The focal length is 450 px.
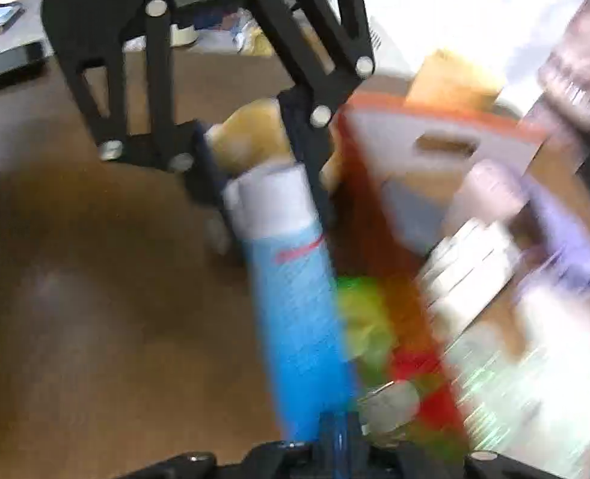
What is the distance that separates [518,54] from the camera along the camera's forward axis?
636 millimetres

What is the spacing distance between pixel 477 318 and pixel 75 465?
272mm

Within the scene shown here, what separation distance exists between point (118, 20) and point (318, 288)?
121mm

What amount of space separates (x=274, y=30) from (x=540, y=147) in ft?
1.180

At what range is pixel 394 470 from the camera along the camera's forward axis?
0.090 meters

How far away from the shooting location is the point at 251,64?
19.46 inches

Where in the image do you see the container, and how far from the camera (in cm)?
(449, 148), 39.6 cm

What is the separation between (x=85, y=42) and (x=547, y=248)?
0.336 metres

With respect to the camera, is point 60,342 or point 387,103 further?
point 387,103

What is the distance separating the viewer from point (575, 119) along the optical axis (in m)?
0.418

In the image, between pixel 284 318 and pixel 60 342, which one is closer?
pixel 284 318

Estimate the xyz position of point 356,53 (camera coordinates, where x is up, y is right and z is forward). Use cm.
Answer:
(7.2, 2.2, 16.0)

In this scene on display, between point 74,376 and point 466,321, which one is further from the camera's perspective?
point 466,321

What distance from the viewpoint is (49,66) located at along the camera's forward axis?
42.7cm

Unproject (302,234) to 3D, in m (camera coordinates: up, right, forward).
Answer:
(0.002, 0.003, 0.149)

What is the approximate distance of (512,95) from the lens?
65.4cm

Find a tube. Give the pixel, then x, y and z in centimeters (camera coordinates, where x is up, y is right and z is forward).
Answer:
(298, 297), at (-1.8, 0.1, 14.1)

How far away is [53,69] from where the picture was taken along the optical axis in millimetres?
424

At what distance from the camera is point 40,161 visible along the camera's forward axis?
1.080 feet
